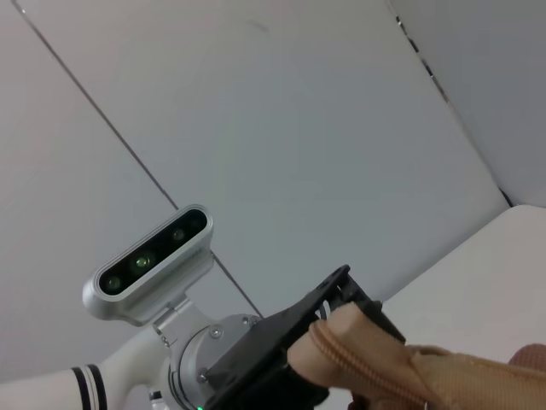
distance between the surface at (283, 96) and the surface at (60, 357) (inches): 18.3
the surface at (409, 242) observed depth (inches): 30.7
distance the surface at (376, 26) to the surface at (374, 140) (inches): 6.2
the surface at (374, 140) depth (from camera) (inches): 29.6
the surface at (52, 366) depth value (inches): 27.5
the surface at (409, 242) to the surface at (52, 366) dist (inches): 20.9
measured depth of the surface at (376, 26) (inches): 28.7
